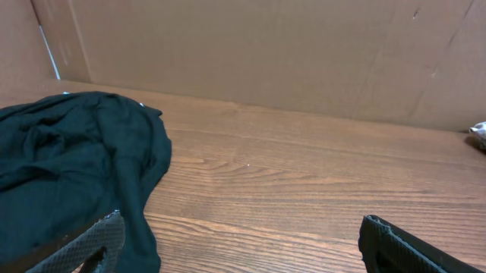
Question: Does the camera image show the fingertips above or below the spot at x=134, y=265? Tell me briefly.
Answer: In the camera image, the fingertips are above the spot at x=134, y=265.

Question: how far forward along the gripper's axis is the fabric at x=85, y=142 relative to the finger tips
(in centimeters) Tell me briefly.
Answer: Estimated 23.3 centimetres.

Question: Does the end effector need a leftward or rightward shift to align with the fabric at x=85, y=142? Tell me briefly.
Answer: I'd say left.

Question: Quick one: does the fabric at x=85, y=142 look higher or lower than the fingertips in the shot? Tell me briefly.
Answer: The fabric at x=85, y=142 is higher in the shot.

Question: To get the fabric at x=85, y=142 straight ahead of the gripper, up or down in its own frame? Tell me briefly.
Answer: Move down.

